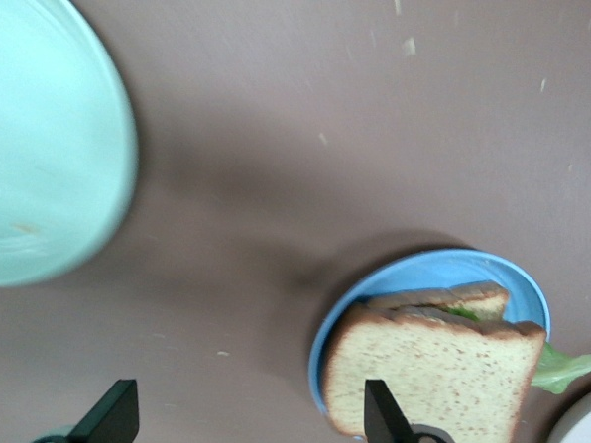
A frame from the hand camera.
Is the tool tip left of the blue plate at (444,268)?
Yep
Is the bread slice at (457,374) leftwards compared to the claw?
Nope
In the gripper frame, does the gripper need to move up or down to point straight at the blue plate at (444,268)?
Up
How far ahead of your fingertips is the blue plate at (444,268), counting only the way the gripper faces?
12.1 centimeters
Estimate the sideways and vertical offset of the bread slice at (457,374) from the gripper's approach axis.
Right 14.0 centimeters; down 4.2 centimeters
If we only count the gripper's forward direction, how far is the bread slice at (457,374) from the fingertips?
10.7 centimeters
